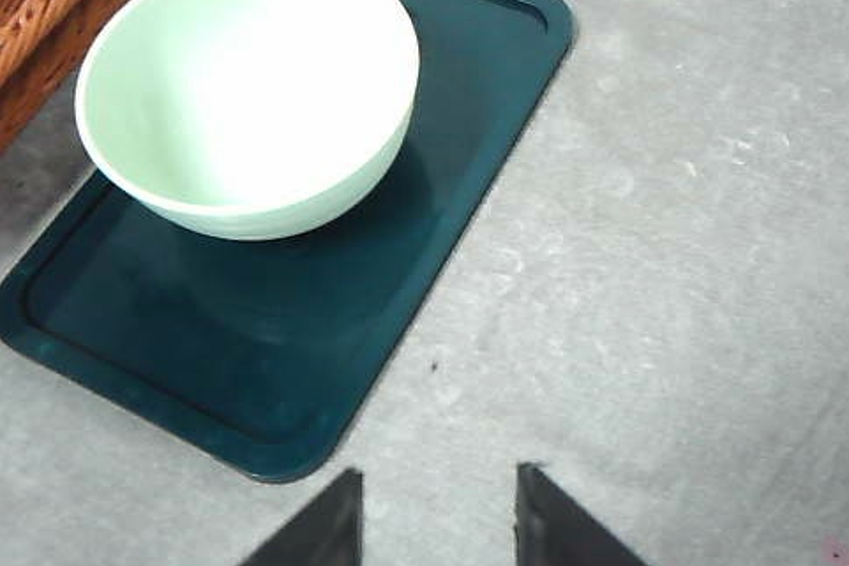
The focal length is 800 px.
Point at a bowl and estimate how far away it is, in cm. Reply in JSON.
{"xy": [247, 87], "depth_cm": 35.8}
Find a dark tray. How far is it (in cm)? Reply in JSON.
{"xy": [247, 346], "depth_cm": 32.4}
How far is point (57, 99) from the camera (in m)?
0.39
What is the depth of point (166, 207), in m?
0.28
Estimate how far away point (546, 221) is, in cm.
34.5
